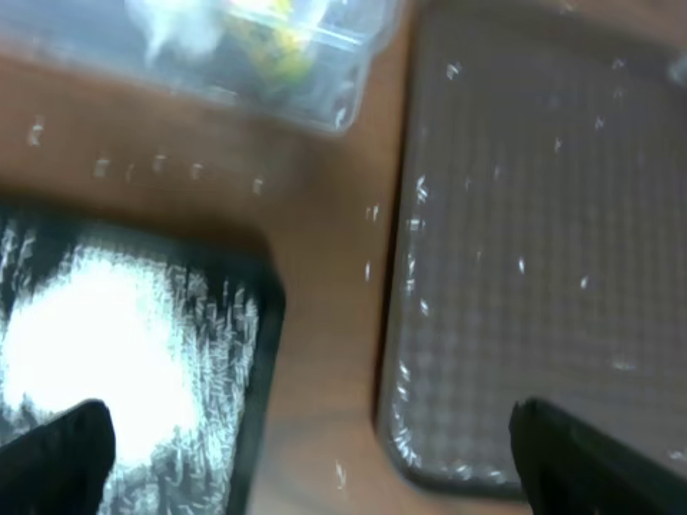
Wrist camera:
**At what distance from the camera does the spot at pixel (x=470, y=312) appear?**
About 349 mm

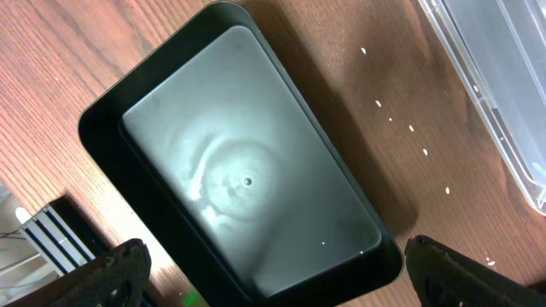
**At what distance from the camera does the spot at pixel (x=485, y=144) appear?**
About 239 mm

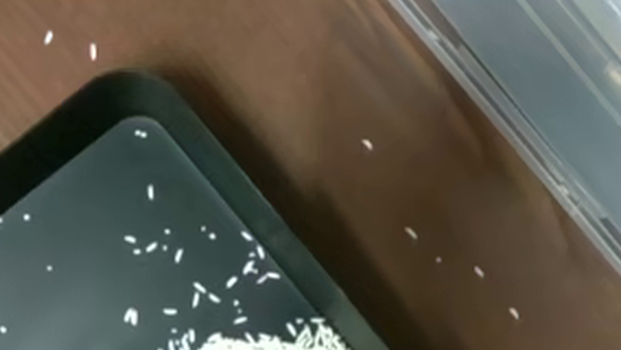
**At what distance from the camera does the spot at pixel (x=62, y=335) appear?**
About 305 mm

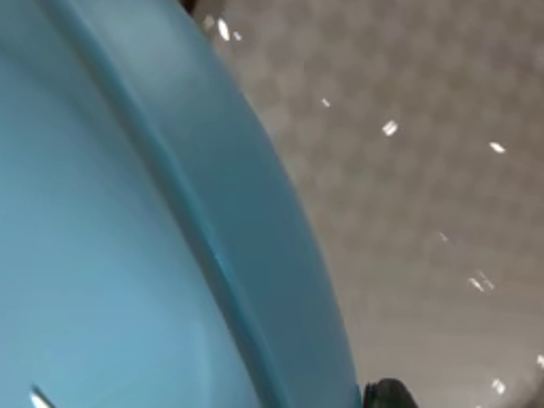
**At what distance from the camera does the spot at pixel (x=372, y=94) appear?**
About 304 mm

